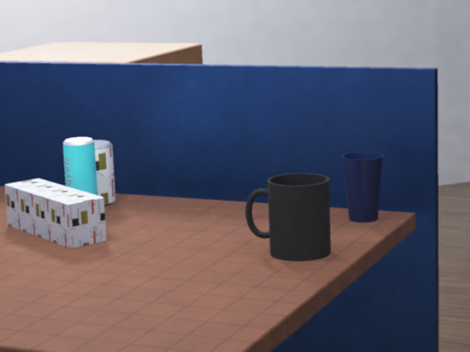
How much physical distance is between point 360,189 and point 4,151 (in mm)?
834

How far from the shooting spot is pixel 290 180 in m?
1.89

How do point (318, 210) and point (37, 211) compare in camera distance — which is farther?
point (37, 211)

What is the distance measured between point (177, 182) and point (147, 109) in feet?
0.49

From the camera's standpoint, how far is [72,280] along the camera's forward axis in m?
1.77

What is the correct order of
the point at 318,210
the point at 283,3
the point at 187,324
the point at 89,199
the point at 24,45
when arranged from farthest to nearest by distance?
the point at 283,3 > the point at 24,45 > the point at 89,199 > the point at 318,210 > the point at 187,324

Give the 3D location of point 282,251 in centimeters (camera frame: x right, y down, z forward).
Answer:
(6.9, 11.1, 182.9)

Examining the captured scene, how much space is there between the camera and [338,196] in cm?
223.3

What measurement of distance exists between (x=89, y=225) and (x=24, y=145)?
58.5cm

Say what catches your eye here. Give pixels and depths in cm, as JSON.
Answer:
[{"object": "cup", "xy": [363, 185], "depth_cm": 201.4}, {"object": "mug", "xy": [295, 216], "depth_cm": 180.9}]

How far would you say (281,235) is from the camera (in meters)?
1.82

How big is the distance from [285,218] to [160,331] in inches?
13.67

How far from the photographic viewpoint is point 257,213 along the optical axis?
2127 millimetres

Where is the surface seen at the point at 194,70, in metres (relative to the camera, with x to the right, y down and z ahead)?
(-0.075, -0.195, 2.300)

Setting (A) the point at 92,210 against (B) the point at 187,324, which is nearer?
(B) the point at 187,324

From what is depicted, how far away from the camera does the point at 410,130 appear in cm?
215.2

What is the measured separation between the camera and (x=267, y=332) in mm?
1521

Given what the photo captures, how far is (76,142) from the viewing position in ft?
6.89
